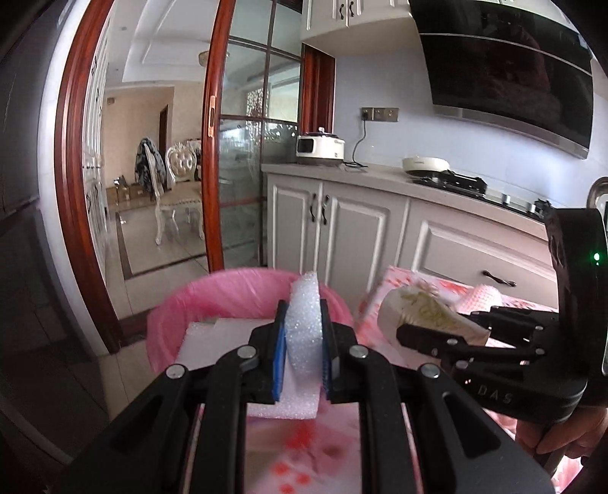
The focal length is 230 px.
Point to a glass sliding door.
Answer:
(251,152)

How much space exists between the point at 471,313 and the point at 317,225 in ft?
2.936

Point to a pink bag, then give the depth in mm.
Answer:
[228, 293], 368 mm

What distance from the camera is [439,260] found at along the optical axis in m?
0.682

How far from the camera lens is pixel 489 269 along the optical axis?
555mm

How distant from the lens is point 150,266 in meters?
1.693

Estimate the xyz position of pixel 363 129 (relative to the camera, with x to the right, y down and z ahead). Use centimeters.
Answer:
(37.6, -76.1, 130.5)

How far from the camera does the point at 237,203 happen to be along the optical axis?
132.0 cm

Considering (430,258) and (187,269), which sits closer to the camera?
(430,258)

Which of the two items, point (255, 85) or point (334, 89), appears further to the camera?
point (334, 89)

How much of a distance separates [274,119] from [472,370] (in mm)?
1512

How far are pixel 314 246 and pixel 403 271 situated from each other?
56.4 centimetres

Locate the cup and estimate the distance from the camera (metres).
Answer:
(426, 312), 0.148 metres

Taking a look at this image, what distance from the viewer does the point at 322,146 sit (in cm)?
115.5

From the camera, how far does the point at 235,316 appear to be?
0.381 m

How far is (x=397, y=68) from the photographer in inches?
39.26

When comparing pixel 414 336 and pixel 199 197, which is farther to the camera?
pixel 199 197

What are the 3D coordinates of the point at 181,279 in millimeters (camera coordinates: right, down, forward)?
(-908, 217, 1565)

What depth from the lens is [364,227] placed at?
2.829ft

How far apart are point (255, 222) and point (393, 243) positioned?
0.932 meters
